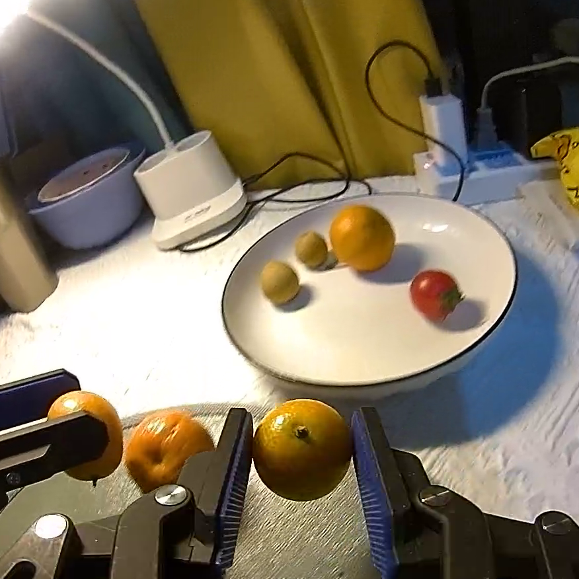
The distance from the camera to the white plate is 235 mm.
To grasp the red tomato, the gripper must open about 28 mm.
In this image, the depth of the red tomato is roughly 209 mm.
